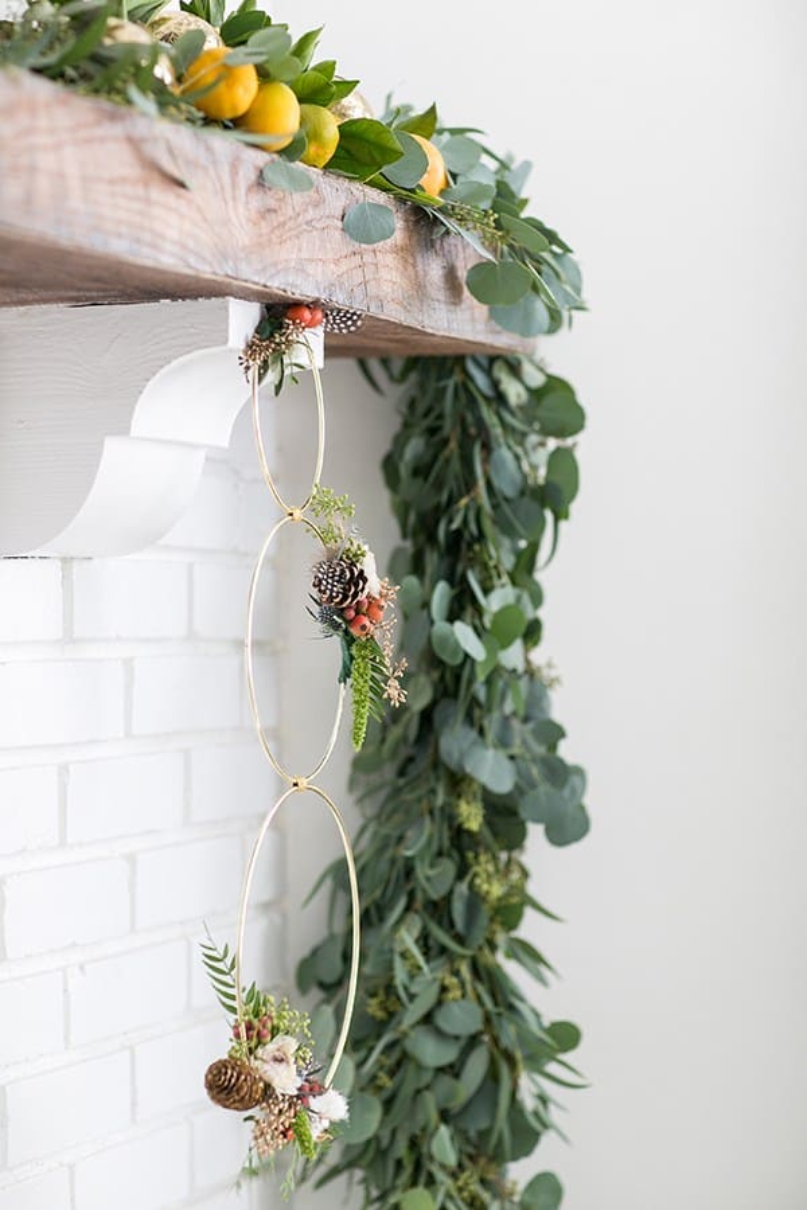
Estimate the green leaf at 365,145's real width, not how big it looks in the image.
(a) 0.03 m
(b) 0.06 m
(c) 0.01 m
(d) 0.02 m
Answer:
a
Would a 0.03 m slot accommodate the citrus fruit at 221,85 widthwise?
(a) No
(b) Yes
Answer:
a
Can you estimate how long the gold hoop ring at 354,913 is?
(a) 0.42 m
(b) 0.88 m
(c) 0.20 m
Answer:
c
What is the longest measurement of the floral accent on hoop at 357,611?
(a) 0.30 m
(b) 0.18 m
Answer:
b
